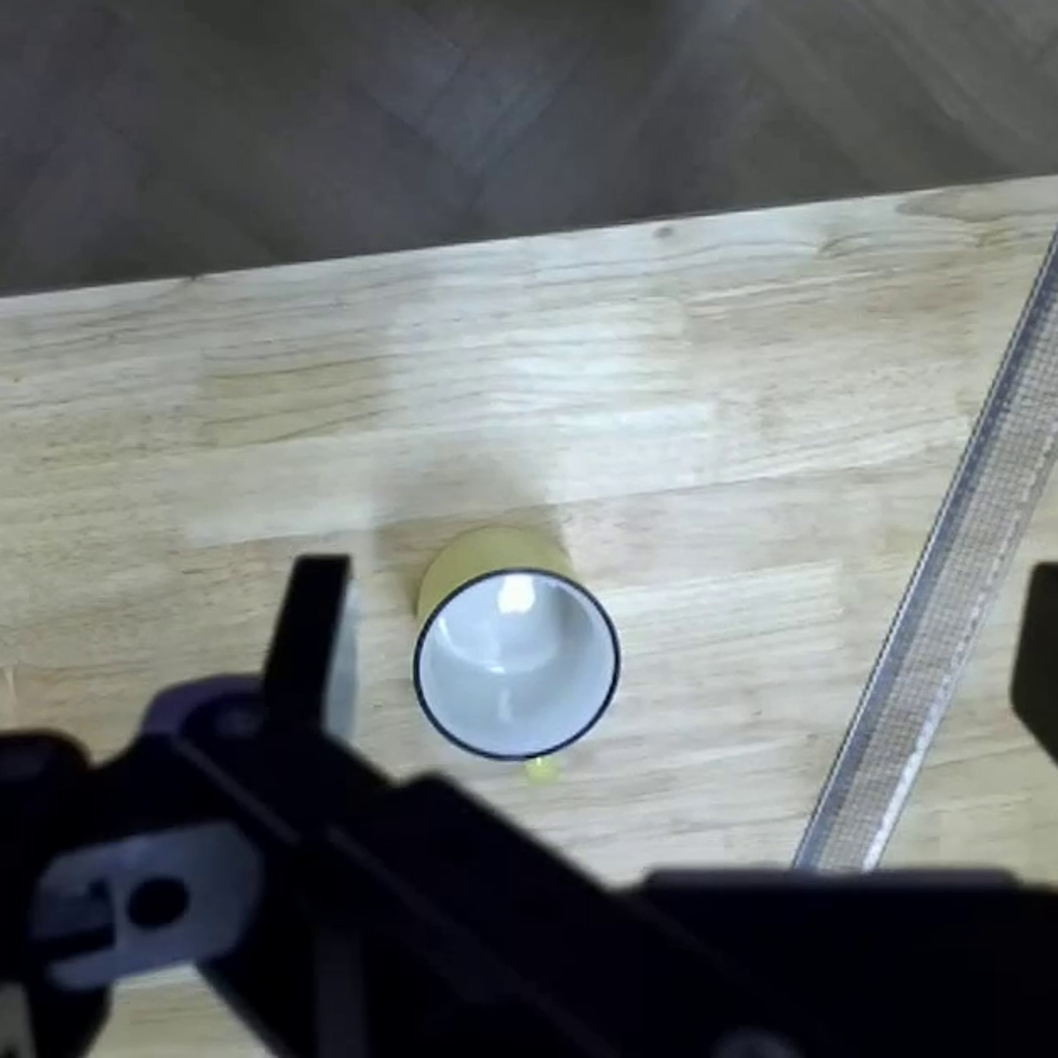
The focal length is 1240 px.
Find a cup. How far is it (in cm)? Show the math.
Position in the image: (517, 638)
Edges: (511, 760), (524, 529)
Size in the image = √((524 − 511)² + (760 − 529)²) = 231 px
Actual size ≈ 11.4 cm
Depth = focal length × actual size / size in the image = 1240 × 11.4 / 231 = 61.2 cm
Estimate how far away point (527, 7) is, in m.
1.23
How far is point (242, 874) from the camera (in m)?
0.12
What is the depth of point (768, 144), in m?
1.28
